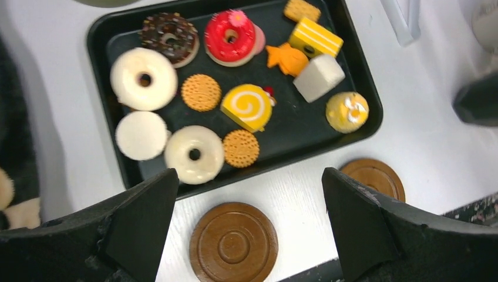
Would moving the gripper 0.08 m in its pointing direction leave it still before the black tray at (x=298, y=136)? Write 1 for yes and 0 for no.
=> 1
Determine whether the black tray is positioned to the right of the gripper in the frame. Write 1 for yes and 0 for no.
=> 1
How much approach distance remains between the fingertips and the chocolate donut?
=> About 0.228 m
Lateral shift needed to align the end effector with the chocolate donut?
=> Left 0.102 m
